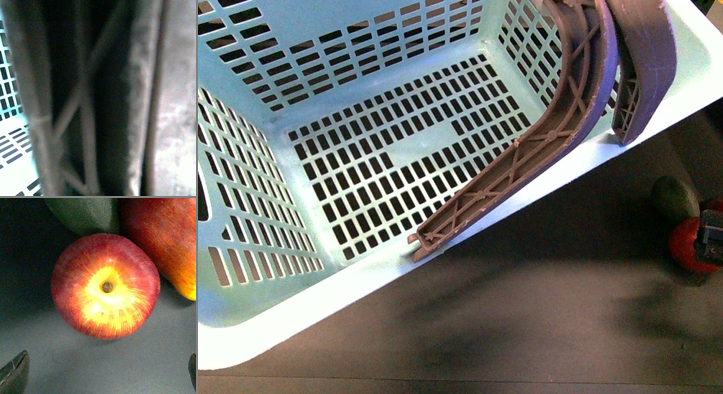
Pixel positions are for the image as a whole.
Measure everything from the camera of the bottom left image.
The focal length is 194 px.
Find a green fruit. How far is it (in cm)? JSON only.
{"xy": [83, 211], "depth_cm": 15.5}
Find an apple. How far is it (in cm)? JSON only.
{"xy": [106, 286], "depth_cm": 13.1}
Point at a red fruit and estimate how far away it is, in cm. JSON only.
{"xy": [180, 240], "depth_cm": 14.3}
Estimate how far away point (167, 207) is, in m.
0.141
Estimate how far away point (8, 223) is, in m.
0.194
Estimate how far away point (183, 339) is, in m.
0.193
